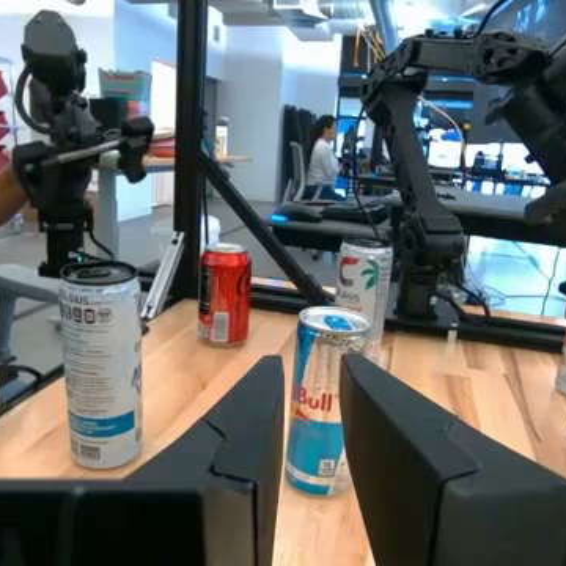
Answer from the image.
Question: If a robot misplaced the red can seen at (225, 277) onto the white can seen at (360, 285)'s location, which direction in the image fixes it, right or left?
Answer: Left

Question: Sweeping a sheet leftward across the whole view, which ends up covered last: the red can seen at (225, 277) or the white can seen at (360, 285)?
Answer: The red can

